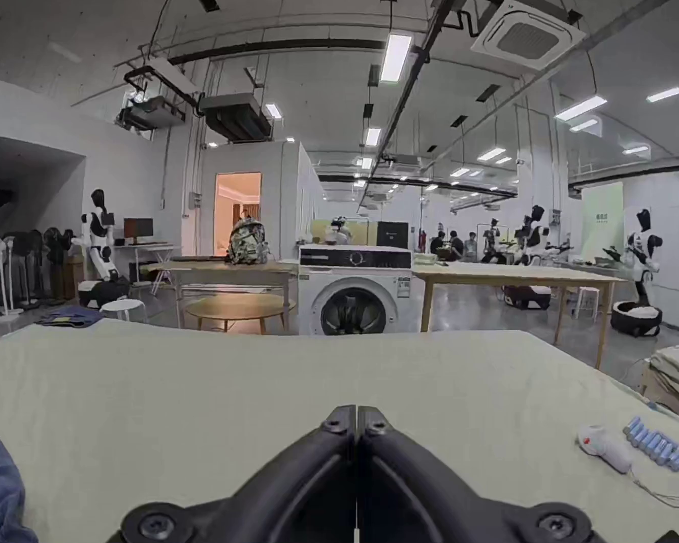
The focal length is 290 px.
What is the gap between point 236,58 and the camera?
5.206 metres

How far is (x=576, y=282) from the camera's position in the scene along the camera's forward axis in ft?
4.799

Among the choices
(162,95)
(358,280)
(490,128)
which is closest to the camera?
(358,280)

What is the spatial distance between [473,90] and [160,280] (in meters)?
8.459

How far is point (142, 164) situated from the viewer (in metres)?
4.984

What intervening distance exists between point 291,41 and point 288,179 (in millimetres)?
3311

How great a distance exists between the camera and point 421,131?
8.187m

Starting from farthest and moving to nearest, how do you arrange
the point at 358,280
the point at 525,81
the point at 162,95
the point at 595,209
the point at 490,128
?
the point at 490,128, the point at 525,81, the point at 162,95, the point at 595,209, the point at 358,280

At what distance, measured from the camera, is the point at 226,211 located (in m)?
6.870

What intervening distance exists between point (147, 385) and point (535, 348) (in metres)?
1.134

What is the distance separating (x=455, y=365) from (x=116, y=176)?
615.1 cm

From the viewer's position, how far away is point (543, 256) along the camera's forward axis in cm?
353.1

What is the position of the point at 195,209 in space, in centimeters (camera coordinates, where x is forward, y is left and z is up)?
(604.3, 331.3, 142.7)

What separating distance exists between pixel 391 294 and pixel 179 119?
20.030ft

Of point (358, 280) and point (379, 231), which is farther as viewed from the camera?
point (379, 231)

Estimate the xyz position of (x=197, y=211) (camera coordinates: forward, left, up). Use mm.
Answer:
(6156, 3303, 1412)

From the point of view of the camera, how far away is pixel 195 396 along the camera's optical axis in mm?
541

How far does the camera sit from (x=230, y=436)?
427 millimetres

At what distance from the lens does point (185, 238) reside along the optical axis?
5748mm

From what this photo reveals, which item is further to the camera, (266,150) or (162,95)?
(266,150)

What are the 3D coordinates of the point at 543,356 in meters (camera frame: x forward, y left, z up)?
(0.733, -0.639, -0.265)

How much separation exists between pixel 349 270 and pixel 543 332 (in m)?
2.686

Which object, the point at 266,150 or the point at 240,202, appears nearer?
the point at 266,150
